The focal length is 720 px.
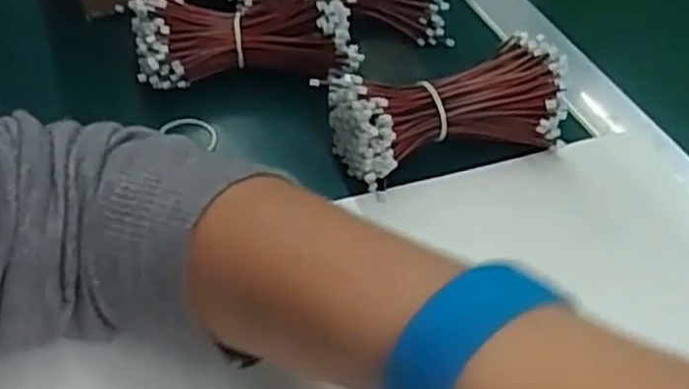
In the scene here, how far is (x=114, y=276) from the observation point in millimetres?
261

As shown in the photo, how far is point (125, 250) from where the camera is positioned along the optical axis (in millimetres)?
254

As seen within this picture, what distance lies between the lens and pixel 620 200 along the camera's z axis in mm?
396

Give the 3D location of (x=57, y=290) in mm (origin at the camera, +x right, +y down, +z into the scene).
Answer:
(-108, 36, 268)

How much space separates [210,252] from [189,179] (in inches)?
1.31

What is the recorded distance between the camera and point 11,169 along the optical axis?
0.251 metres

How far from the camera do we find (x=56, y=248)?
264 mm

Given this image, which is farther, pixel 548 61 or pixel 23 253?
pixel 548 61

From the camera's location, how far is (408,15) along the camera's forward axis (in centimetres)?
45.9

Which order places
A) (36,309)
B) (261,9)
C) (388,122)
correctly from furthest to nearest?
(261,9)
(388,122)
(36,309)

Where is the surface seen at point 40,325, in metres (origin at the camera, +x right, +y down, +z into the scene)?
(-0.117, 0.050, 0.272)

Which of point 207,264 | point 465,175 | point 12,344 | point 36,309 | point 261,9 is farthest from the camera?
point 261,9

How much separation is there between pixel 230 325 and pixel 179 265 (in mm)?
26

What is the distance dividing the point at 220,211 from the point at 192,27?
20.6 cm

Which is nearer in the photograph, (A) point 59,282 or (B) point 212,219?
(B) point 212,219

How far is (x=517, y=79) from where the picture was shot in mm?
381

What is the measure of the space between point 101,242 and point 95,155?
0.119 feet

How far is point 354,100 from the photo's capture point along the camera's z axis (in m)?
0.364

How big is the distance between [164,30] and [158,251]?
0.642 feet

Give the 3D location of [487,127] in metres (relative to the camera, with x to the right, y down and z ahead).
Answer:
(0.076, -0.036, 0.389)

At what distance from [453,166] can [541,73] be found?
0.066m

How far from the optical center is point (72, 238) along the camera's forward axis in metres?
0.266

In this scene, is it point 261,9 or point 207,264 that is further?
point 261,9
